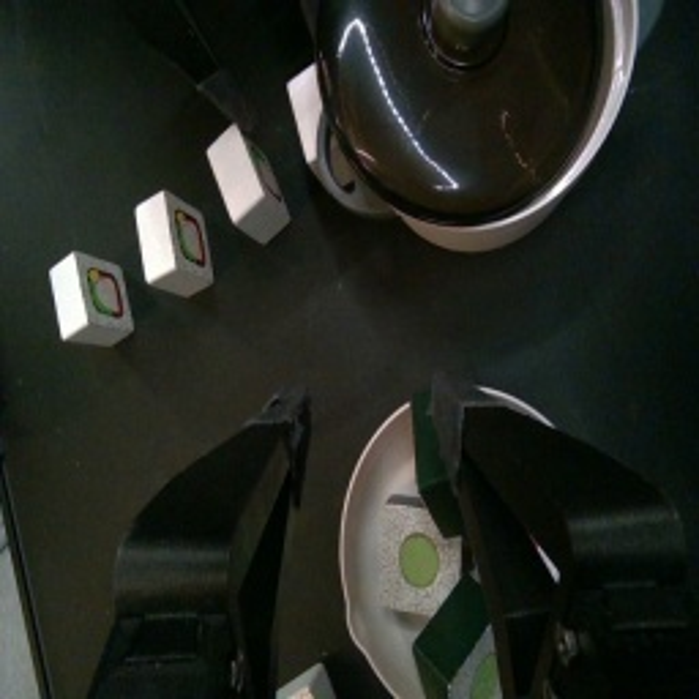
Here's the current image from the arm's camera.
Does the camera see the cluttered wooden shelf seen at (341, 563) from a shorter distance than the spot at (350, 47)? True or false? not in view
Looking at this photo, would you say the spot at (416, 197) is nearer to the camera than the spot at (260, 367)? True or false? true
What is the direct line distance between the spot at (255, 629) and the spot at (582, 528)? No need to be exact. 75 mm
Distance of the bowl seen at (369, 525) from the lens? No need to be exact. 206 mm
